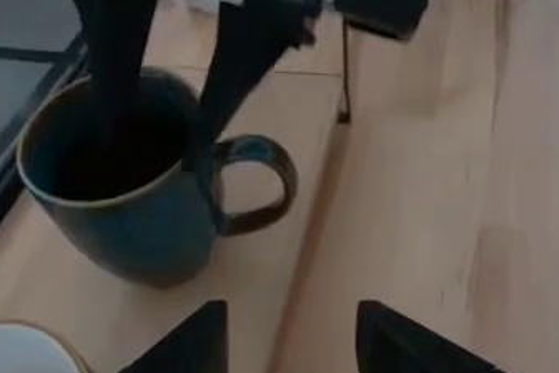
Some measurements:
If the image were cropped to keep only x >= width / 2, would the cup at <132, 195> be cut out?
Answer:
yes
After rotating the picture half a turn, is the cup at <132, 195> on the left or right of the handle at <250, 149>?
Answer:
right
